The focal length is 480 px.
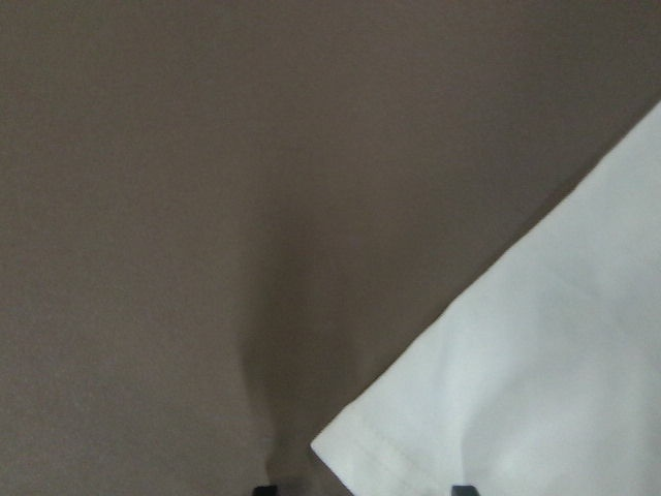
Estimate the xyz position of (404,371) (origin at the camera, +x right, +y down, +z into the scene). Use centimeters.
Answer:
(2.4, 3.9, 15.5)

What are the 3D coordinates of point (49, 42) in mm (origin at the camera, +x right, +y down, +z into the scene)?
(-72, -53, 122)

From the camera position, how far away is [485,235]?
15.1 cm

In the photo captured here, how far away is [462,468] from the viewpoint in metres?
0.165

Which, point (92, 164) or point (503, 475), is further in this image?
point (503, 475)

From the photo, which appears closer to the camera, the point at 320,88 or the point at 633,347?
the point at 320,88

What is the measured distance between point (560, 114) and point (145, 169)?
0.404 feet

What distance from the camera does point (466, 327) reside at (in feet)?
0.508

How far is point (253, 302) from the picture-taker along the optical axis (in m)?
0.144

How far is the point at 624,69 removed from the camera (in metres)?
0.146

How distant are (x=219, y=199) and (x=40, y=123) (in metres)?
0.050

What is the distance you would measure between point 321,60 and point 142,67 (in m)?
0.048

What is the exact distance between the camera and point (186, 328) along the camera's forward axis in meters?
0.143

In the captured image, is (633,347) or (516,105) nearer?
(516,105)

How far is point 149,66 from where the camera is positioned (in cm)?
12.7

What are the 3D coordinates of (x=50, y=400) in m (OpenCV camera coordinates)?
(-0.083, 0.044, 0.141)

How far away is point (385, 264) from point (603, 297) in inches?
2.97

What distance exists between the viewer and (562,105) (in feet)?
0.477

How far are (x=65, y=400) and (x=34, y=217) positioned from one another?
0.180 feet

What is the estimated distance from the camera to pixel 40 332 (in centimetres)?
13.7

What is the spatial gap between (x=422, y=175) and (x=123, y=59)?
0.088 metres
